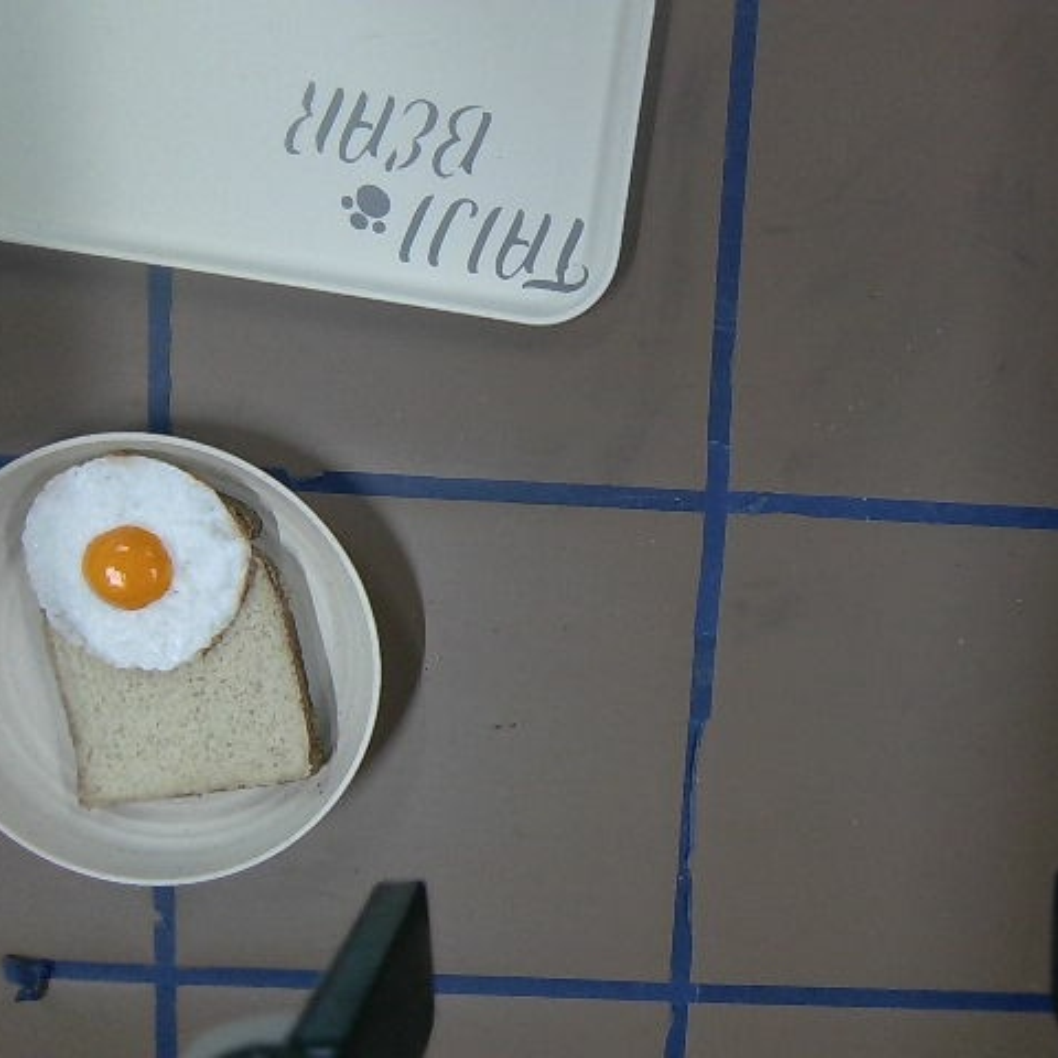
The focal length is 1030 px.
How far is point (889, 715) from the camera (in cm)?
47.9
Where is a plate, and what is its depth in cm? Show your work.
Position in the image: (9, 748)
Endpoints: (165, 437), (165, 882)
Size in the image = 882 - 437 = 445 px
Physical size ≈ 19.9 cm
Depth = focal length × physical size / size in the image = 1030 × 19.9 / 445 = 46.1 cm
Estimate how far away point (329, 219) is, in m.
0.437
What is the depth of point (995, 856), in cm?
49.0
